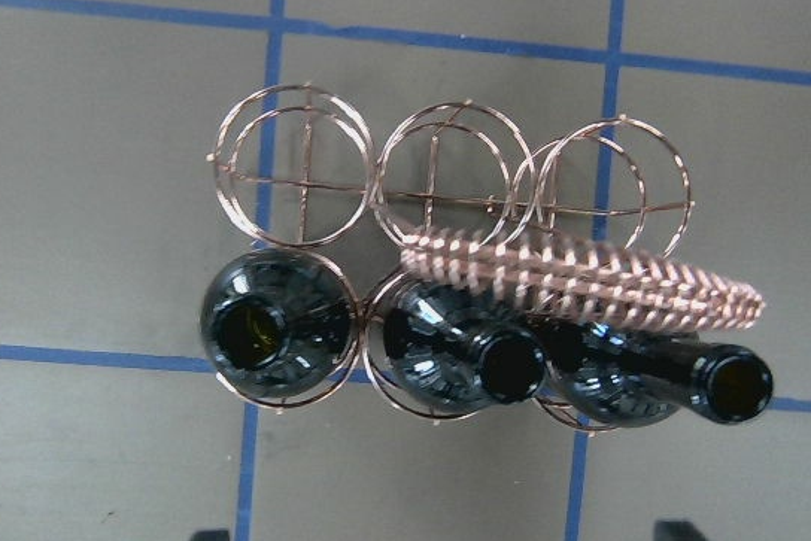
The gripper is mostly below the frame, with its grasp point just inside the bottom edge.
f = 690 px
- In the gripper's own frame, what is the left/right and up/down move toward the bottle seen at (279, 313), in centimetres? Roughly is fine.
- left by 5 cm / up by 4 cm
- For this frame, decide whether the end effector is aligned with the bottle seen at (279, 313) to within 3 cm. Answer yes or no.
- no
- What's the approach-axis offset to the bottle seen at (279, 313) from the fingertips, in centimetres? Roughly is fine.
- 7 cm
